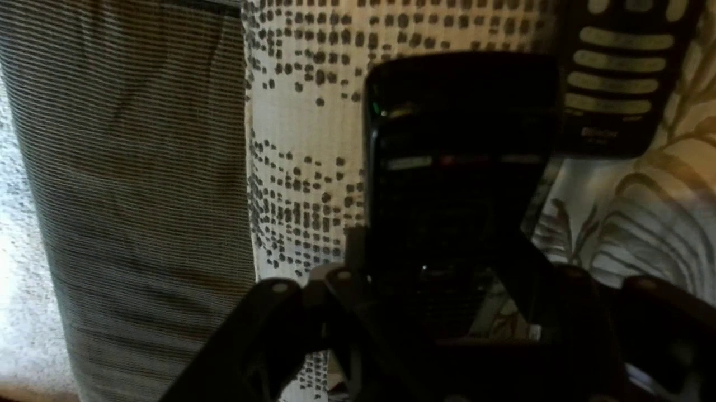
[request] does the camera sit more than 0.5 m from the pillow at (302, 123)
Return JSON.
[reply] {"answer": false}
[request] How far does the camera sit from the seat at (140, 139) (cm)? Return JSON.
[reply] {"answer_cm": 41.9}
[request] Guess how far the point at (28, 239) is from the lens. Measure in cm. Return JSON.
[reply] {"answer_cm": 105.0}
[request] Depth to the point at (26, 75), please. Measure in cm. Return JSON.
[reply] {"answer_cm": 39.2}
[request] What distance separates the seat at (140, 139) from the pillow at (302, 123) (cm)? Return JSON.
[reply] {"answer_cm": 27.6}
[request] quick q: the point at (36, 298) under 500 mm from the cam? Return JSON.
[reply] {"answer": false}
